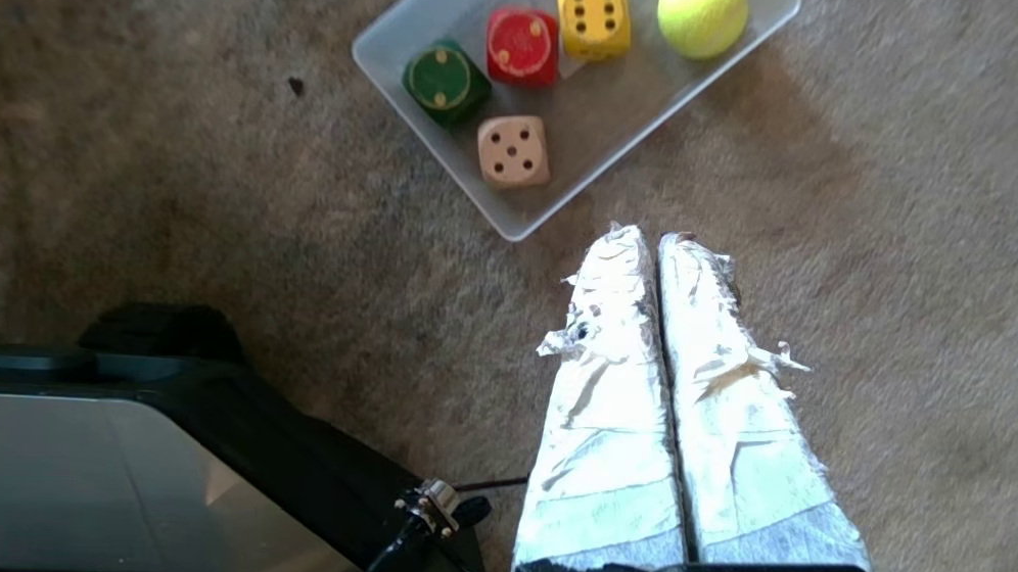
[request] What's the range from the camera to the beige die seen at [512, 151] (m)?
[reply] 0.494 m from the camera.
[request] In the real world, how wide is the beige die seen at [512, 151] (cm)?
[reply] 5.1 cm, roughly.
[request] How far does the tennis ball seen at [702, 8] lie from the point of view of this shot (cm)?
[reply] Around 46.7 cm.
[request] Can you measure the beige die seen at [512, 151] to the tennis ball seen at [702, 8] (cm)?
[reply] approx 17.2 cm
